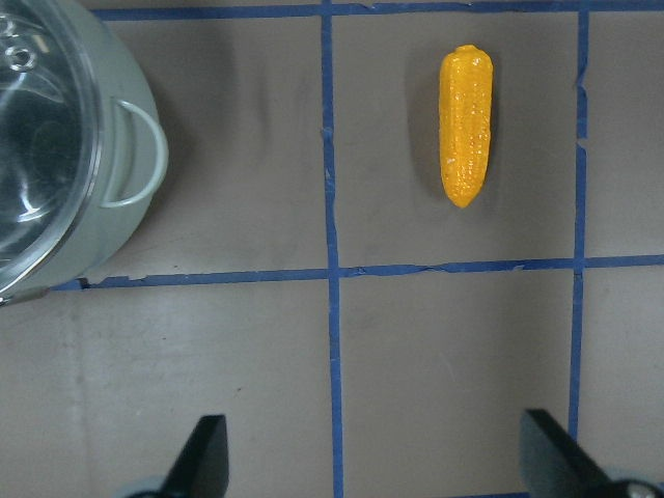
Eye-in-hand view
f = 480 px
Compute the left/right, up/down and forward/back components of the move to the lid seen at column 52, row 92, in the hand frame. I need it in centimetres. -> 24.2 centimeters left, 16.4 centimeters up and 24.5 centimeters forward in the gripper frame.
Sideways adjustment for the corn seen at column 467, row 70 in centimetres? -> My estimate is 9.8 centimeters right.
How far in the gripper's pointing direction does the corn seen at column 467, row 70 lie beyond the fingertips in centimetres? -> Approx. 25.6 centimeters.
